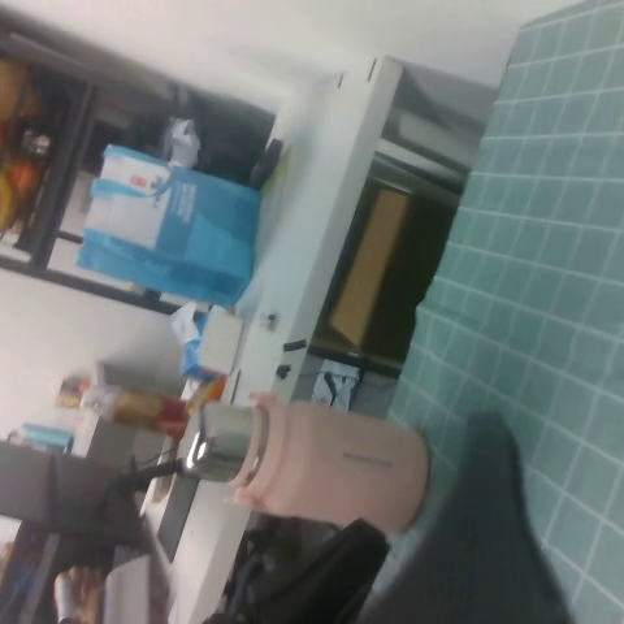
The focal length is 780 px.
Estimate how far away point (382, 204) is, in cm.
203.4
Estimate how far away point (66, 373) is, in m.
3.884
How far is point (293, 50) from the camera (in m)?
1.429
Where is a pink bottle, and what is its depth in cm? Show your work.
Location: (325, 475)
Edge pixels: (296, 516), (315, 404)
Apparent size = sqrt((315 - 296)^2 + (516 - 404)^2) = 114 px
Real size: about 10.8 cm
Distance from the camera = focal length * real size / apparent size = 780 * 10.8 / 114 = 73.9 cm
